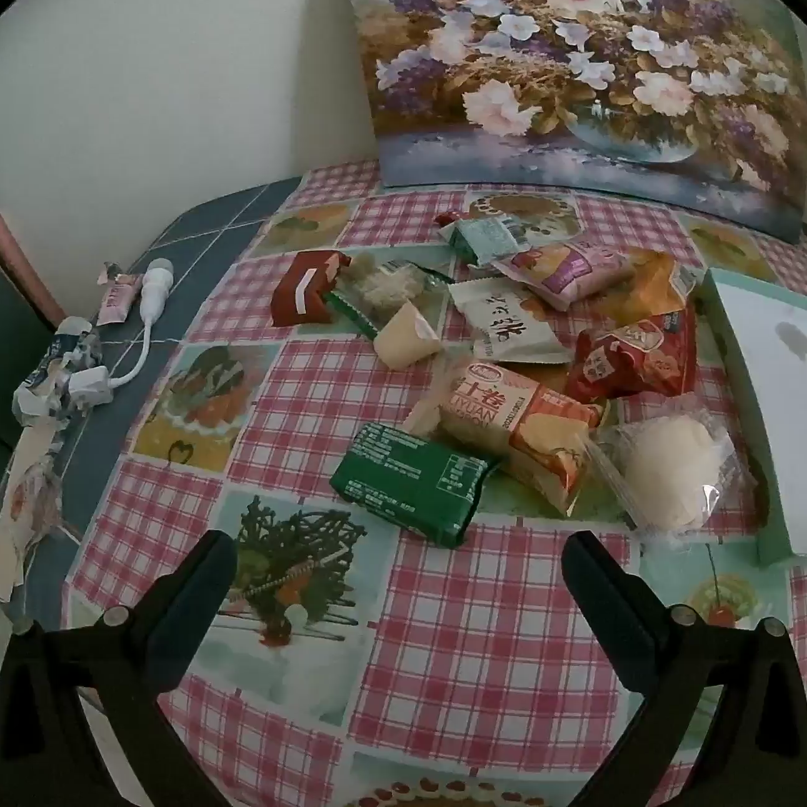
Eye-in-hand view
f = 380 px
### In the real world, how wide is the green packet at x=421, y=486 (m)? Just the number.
0.04

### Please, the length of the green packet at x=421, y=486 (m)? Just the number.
0.07

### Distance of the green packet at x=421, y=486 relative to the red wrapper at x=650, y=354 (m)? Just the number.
0.14

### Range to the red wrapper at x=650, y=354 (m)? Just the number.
0.16

